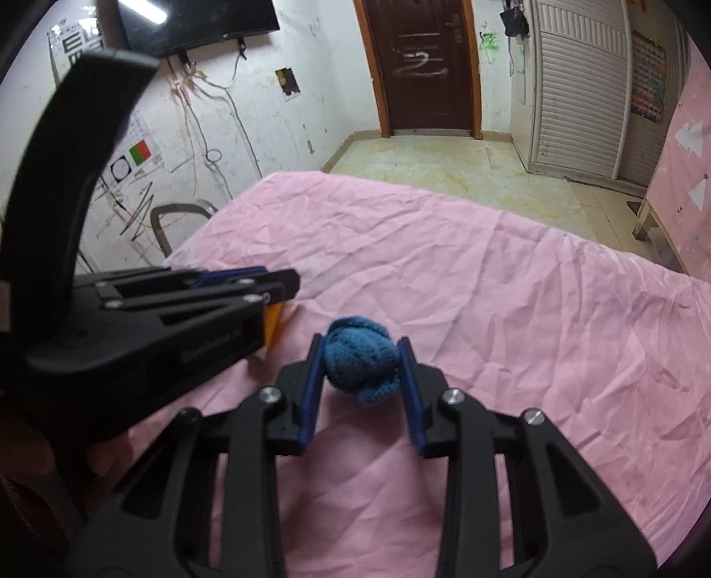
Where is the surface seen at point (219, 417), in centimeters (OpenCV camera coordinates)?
(-4.4, 4.2, 6.9)

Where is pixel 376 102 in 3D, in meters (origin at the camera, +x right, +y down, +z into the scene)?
(0.135, -1.556, 2.029)

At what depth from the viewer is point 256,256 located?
210mm

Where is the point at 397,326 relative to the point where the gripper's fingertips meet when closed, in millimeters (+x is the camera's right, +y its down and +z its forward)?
(19, -11, 18)

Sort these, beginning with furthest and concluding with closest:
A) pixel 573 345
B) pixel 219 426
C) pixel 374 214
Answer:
pixel 374 214 → pixel 573 345 → pixel 219 426

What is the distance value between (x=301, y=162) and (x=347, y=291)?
1.68 metres

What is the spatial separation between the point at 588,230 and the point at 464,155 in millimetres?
1089

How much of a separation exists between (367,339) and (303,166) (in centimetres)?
177.5

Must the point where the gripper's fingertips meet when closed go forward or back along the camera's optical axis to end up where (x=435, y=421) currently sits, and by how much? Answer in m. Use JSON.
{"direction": "back", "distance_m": 0.059}

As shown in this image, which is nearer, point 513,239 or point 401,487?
point 401,487

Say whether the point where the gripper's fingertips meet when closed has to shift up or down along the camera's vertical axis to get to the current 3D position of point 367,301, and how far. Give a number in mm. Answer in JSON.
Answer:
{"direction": "up", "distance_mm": 24}

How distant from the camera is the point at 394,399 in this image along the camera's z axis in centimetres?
12.1

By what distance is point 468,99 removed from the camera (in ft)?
5.88

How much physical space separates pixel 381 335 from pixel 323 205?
159 millimetres

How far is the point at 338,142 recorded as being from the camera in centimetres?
208.0

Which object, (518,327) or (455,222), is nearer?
(518,327)

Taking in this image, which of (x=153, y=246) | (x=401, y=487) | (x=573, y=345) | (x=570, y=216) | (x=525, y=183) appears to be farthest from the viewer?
(x=525, y=183)

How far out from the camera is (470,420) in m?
0.07

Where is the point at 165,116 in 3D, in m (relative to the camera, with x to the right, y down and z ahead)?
(-0.714, -0.598, 0.673)

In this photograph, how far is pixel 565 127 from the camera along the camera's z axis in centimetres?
118.4

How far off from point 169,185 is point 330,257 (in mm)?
958

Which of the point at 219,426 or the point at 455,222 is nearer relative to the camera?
the point at 219,426

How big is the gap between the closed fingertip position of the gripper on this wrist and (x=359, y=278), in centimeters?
5.9

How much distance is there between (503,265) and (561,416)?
0.325ft

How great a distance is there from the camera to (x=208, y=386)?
5.48 inches

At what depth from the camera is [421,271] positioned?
16.8 centimetres

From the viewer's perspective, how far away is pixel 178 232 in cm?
84.1
